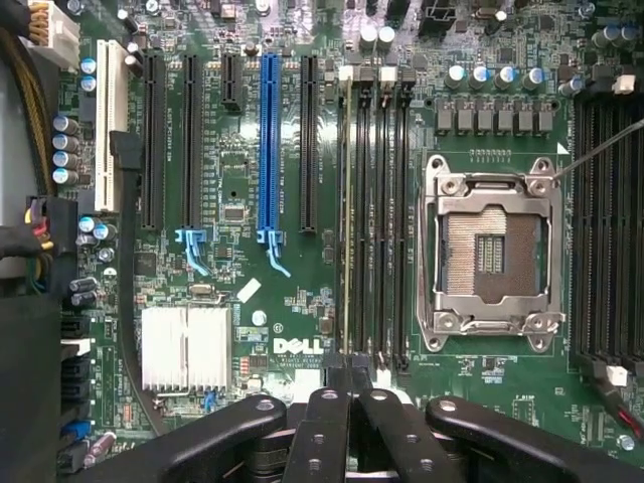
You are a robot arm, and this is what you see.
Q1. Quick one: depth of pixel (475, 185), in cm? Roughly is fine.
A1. 21 centimetres from the camera.

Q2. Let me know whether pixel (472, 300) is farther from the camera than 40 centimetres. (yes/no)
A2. no

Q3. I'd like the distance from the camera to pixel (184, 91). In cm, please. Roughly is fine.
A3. I'd estimate 20 centimetres.

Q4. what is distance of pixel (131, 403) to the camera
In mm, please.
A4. It's roughly 212 millimetres from the lens.

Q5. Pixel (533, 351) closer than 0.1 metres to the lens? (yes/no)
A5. no

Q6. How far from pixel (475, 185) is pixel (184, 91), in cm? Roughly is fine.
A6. Roughly 16 centimetres.

